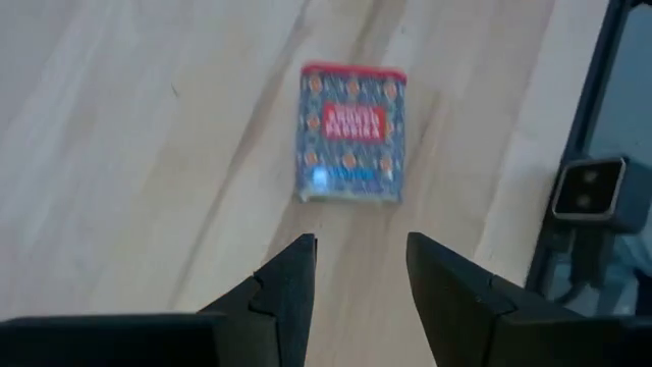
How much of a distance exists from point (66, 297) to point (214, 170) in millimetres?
121

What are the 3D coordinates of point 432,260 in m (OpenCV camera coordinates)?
(0.027, 0.019, 0.084)

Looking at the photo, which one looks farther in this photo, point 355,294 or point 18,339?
point 355,294

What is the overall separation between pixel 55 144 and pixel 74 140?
0.012 meters

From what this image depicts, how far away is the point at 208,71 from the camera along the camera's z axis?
232mm

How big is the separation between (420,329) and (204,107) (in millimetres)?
217

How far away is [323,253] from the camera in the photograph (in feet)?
0.750

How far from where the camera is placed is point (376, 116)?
0.643 ft

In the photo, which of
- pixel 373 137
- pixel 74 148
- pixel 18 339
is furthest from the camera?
pixel 74 148

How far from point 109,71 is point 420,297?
0.247 meters

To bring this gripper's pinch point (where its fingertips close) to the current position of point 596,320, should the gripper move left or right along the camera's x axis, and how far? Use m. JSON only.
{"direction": "right", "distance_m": 0.022}

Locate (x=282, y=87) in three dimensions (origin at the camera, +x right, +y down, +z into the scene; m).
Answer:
(-0.033, -0.072, 0.237)

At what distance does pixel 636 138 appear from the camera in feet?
0.877

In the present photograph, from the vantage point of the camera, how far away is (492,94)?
0.255m

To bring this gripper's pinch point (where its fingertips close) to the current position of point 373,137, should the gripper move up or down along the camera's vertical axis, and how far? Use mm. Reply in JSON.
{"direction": "up", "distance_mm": 48}

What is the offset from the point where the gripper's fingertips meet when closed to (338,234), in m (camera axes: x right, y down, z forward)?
(-0.003, 0.014, 0.122)

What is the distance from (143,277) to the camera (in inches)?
8.42

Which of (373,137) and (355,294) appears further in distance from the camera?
(355,294)

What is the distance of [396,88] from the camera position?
0.197 metres

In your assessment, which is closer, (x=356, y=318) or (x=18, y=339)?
(x=18, y=339)

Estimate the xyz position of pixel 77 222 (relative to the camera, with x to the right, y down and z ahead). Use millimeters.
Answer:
(-164, 23, 213)

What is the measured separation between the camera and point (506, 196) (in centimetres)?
24.8

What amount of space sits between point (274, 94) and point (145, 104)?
89mm

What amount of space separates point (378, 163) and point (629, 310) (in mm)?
225

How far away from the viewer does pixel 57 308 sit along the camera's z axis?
0.206 meters

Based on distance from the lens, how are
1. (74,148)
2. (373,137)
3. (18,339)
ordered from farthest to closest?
(74,148)
(373,137)
(18,339)

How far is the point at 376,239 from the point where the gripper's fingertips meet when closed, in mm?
128
